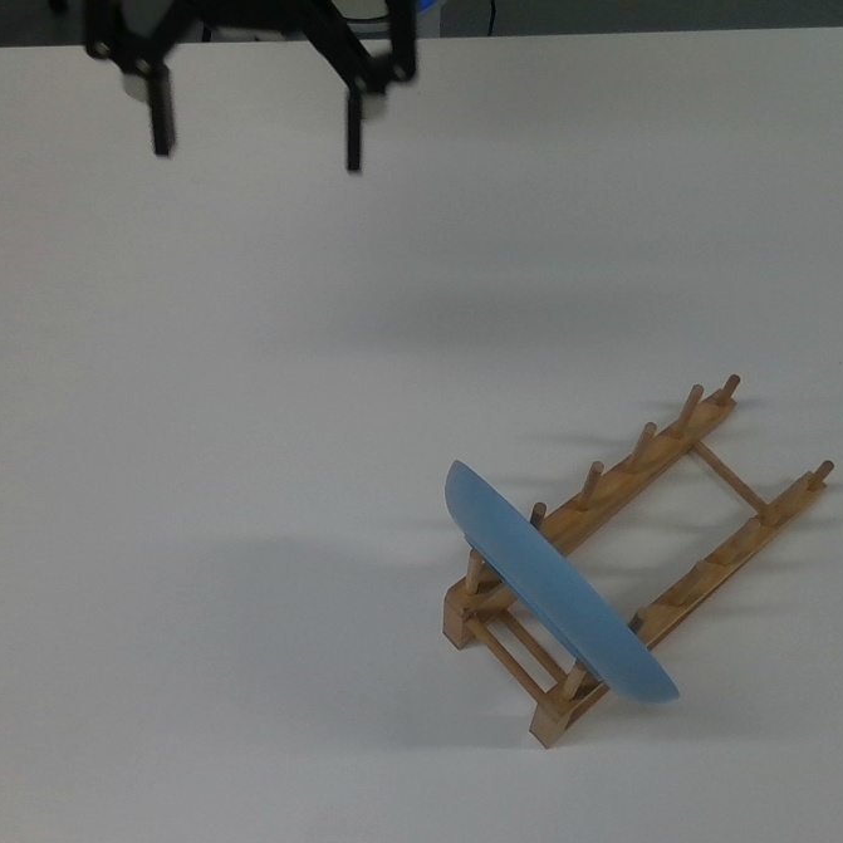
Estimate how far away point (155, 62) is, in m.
0.52
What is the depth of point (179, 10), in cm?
49.7
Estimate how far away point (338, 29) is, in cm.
51.3
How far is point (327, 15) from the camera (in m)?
0.53
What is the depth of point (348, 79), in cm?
51.9
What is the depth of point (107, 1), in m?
0.50
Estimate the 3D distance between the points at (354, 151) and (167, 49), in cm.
9.6
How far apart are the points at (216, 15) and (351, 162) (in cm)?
8.9
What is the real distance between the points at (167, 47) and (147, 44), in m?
0.009
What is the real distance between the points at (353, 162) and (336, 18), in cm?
6.6
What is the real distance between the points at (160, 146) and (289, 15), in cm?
9.3
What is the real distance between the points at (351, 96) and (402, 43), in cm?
3.6
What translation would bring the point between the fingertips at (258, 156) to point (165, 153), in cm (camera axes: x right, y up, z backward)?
-4.4, -0.1, 0.8
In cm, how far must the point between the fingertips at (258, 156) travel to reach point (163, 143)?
4.5
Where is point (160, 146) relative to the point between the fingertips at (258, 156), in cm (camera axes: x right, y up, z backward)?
-4.5, 0.1, 1.4
